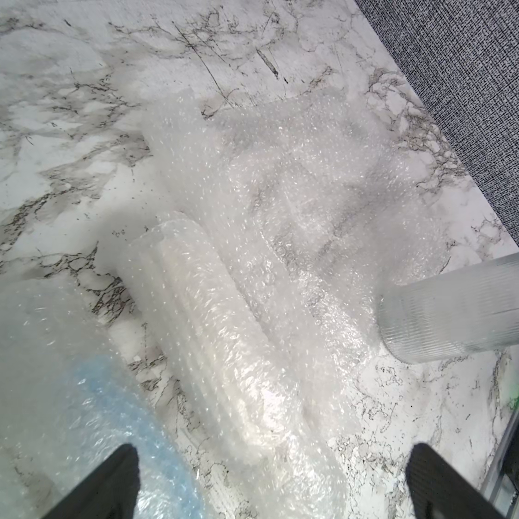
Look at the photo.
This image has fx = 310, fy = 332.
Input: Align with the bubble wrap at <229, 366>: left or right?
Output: left
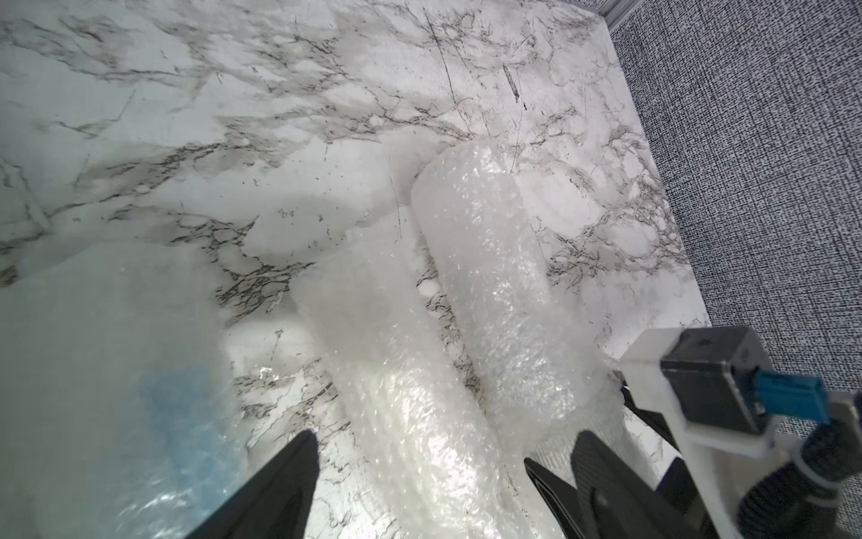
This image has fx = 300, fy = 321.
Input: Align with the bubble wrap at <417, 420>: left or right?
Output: left
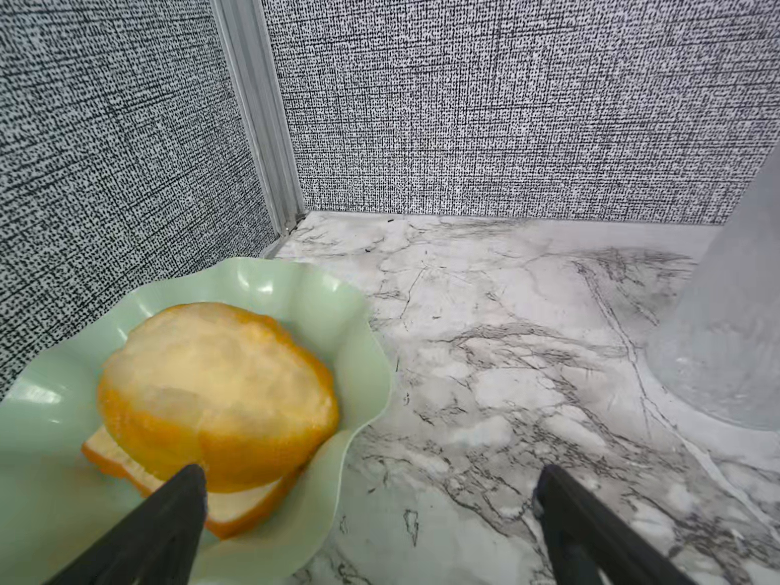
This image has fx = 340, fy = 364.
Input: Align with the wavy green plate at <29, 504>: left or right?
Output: left
